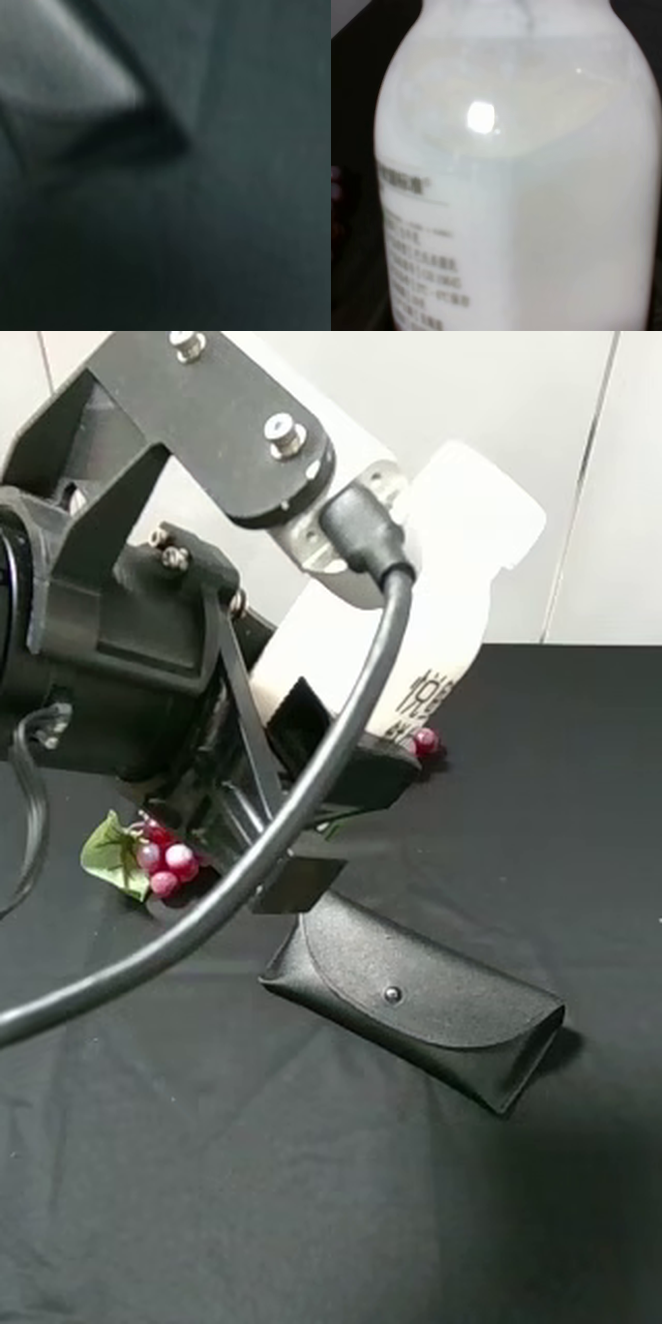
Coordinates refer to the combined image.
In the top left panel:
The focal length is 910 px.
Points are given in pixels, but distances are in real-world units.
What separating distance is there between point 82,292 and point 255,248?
0.263 feet

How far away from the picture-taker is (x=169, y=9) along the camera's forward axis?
0.467 m

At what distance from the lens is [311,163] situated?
43.0cm

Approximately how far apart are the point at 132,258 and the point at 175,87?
0.088m

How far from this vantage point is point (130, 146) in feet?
1.452

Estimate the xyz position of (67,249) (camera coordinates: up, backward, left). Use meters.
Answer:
(-0.038, -0.428, 0.045)

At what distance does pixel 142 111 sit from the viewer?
16.91 inches

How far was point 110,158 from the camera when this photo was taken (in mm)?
442

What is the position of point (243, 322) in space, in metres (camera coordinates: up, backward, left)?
(-0.069, -0.408, -0.035)

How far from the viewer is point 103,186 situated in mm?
437

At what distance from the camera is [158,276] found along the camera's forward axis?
41.9 centimetres

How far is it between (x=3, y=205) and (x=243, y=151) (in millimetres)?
115

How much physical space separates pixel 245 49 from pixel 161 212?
94mm

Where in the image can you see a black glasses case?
(27,32)

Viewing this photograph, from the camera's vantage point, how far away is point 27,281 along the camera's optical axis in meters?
0.425
